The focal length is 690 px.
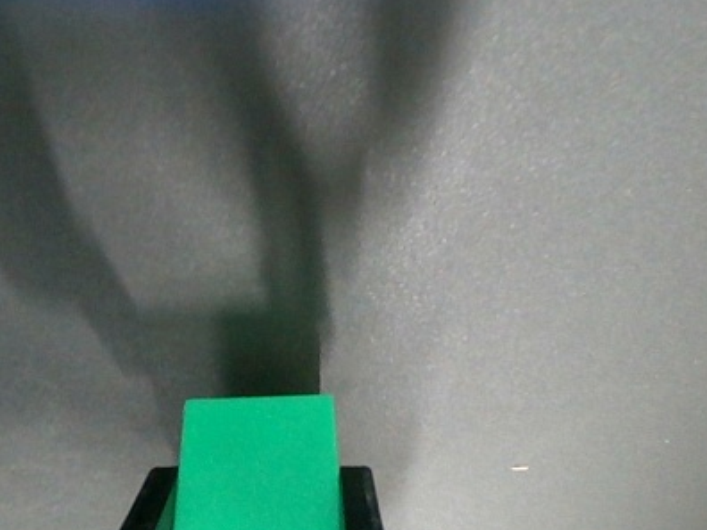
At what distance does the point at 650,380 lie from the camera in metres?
0.193

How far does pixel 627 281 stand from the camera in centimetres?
16.5

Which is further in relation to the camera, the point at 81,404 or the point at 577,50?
the point at 81,404

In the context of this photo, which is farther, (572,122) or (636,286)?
(636,286)

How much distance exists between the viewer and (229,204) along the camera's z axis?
13.9 cm

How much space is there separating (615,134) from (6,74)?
0.112 m

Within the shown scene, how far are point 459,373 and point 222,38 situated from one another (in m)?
0.107

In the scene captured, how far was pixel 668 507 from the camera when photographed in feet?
0.802

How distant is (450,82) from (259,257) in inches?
2.14

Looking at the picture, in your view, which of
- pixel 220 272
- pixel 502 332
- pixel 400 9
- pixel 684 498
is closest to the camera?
pixel 400 9

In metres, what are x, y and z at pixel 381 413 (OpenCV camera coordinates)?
(0.007, 0.041, 0.192)

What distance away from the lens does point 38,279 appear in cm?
14.7

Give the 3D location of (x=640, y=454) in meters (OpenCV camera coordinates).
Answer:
(0.088, 0.059, 0.219)

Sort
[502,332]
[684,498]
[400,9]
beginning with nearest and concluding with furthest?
[400,9]
[502,332]
[684,498]

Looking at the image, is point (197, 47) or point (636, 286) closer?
point (197, 47)

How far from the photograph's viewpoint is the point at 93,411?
18.1 cm

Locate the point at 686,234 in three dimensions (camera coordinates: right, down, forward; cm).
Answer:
(7.3, -0.7, 15.7)

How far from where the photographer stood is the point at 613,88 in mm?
130

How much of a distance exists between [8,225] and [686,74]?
0.438 ft

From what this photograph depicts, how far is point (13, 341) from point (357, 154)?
95 millimetres

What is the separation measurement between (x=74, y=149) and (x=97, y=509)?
0.138m

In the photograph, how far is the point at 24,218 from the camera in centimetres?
13.6

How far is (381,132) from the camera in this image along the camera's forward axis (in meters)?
0.131
